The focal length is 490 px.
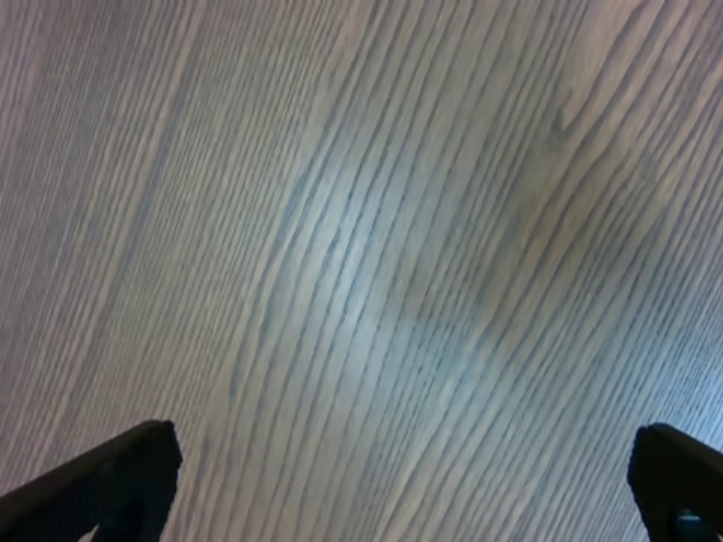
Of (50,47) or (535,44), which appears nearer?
(535,44)

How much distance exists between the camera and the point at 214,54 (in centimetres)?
28.5

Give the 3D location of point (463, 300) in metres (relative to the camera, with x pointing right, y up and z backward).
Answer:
(0.057, -0.016, -0.269)

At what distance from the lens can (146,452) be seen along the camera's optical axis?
0.287ft

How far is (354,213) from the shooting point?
0.277 metres

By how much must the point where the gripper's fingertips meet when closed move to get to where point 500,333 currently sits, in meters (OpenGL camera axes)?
(0.070, 0.000, -0.172)

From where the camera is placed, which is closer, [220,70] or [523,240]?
[523,240]

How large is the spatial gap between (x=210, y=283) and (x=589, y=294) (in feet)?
0.711

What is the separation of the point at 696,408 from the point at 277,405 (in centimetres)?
23.6

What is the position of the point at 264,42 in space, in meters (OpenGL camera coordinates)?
(-0.054, 0.128, -0.279)

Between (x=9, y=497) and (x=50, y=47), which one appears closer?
(x=9, y=497)

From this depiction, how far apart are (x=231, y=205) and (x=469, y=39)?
0.162m

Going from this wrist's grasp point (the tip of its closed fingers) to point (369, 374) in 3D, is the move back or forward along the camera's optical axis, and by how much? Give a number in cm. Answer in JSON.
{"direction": "forward", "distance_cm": 18.9}

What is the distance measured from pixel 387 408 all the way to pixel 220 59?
0.728ft

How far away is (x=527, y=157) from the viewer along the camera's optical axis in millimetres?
256

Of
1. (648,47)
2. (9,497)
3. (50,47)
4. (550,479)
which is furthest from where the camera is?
(50,47)

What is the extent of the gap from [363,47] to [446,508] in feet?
0.873

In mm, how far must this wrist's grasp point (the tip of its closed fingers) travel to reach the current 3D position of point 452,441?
199

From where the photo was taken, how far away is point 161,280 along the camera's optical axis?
30.3 cm

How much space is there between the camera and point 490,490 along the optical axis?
0.275 meters

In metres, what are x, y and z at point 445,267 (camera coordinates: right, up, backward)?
(0.047, 0.002, -0.269)

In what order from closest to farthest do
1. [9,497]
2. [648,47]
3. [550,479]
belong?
1. [9,497]
2. [648,47]
3. [550,479]

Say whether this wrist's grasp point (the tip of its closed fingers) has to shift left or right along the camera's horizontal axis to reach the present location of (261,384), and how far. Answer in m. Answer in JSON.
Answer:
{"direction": "left", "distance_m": 0.067}

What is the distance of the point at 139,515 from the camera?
87mm

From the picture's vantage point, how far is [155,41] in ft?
0.956

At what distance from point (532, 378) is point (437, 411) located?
2.24 inches

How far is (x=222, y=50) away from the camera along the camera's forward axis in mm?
284
